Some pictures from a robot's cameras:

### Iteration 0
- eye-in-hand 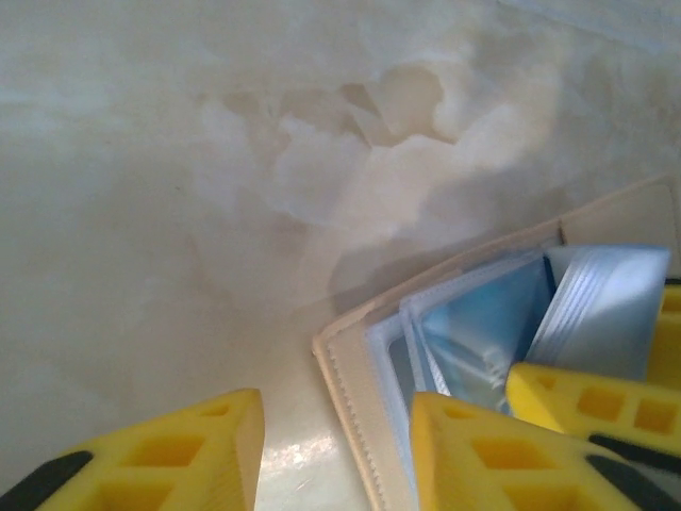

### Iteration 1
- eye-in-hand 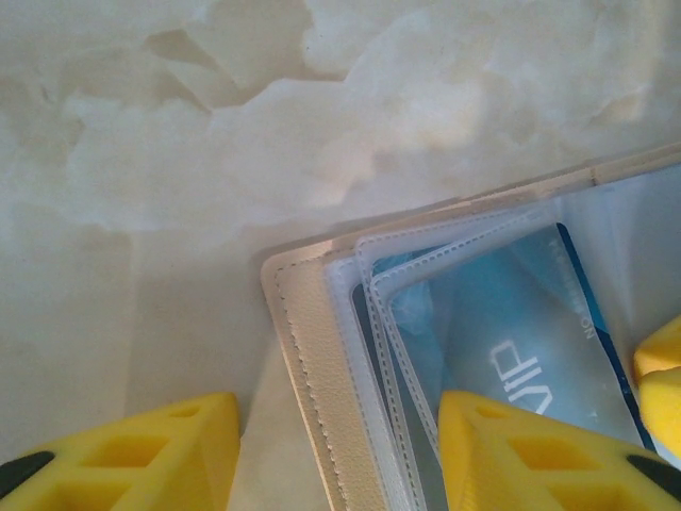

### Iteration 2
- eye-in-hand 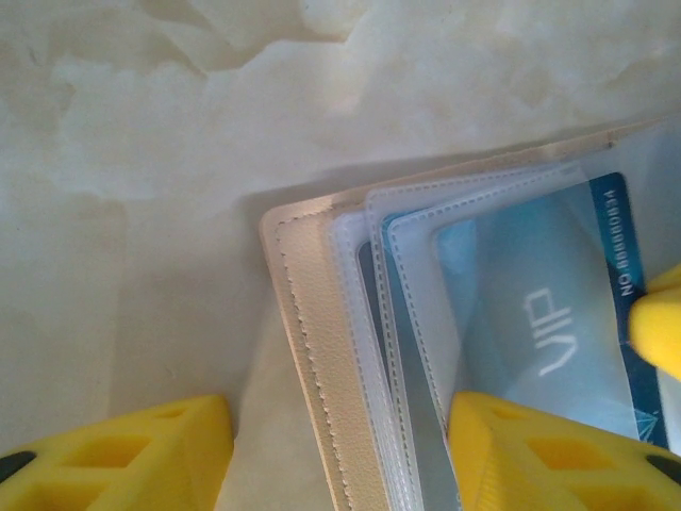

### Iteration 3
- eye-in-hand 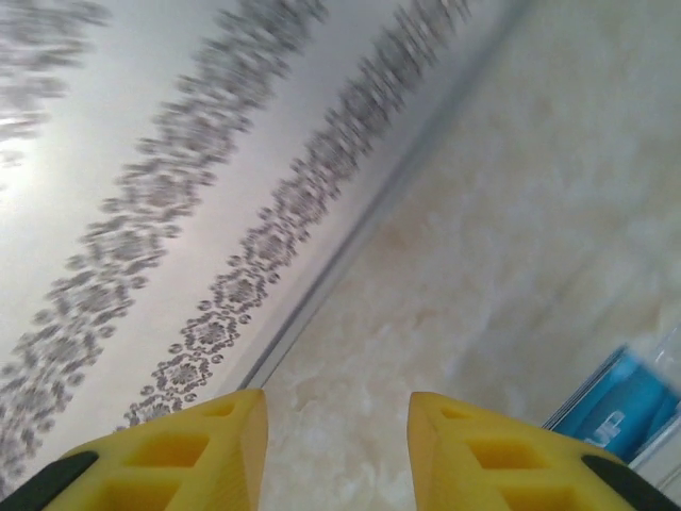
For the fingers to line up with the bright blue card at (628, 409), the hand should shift 14 cm right.
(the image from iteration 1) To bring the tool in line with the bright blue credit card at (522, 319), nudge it right.
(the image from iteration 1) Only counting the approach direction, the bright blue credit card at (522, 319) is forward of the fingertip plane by 2 cm.
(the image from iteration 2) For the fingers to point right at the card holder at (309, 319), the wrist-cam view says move up.
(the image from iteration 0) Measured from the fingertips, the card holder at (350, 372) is 3 cm away.
